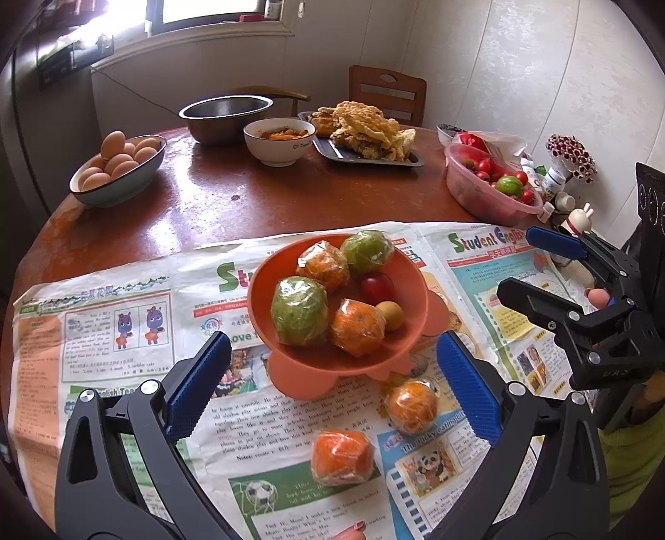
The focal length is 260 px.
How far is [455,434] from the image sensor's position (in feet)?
0.53

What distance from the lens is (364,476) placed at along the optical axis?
114 millimetres

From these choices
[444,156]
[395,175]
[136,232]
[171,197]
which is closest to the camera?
[136,232]

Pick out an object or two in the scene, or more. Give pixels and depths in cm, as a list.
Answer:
- small tan longan (390, 316): 20.3 cm
- orange plastic bowl (416, 299): 22.5 cm
- red cherry tomato (376, 288): 22.0 cm

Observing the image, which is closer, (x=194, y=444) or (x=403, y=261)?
(x=194, y=444)

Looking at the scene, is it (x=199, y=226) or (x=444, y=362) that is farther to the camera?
(x=199, y=226)

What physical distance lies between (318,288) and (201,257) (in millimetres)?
127

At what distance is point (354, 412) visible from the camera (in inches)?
6.65

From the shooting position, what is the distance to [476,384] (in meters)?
0.07

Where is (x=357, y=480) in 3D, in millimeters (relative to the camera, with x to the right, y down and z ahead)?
(15, 126, 112)

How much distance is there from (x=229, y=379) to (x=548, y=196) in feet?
2.40

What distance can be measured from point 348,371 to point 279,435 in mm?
69

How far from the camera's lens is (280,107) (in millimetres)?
993

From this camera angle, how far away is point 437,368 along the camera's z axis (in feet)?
0.66

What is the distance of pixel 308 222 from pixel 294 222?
0.64 inches

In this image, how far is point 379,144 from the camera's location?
1.423 feet

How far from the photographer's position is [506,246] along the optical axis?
0.33 metres

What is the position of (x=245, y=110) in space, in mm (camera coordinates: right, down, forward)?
(-189, -338, 456)
